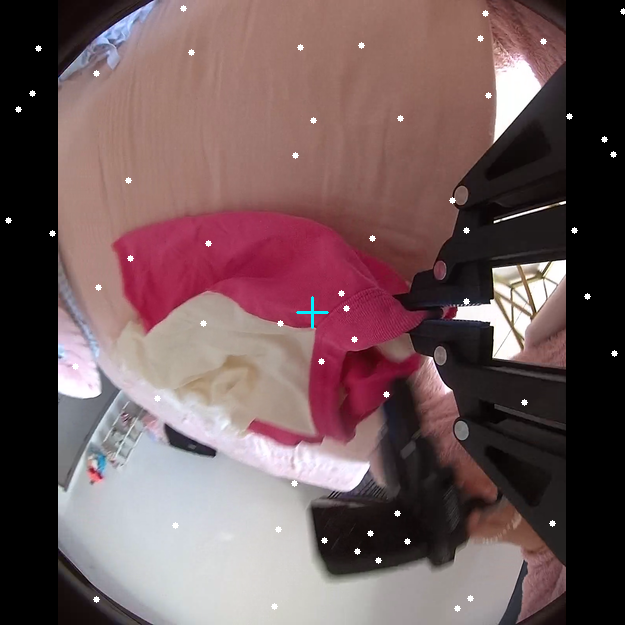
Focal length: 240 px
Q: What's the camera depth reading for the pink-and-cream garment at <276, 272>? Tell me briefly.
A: Estimated at 6.4 inches.
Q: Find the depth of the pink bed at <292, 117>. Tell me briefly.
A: Looks like 4.6 inches.
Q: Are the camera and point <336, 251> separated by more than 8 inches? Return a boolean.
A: False
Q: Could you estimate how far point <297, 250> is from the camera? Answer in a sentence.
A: It's roughly 6.1 inches from the lens.
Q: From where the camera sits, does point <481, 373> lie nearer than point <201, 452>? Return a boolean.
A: True
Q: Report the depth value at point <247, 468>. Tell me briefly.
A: Somewhere near 63.9 inches.
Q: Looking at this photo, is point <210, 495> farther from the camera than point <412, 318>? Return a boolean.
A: True
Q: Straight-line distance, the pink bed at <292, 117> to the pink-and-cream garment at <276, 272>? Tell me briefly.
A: ~4.3 inches
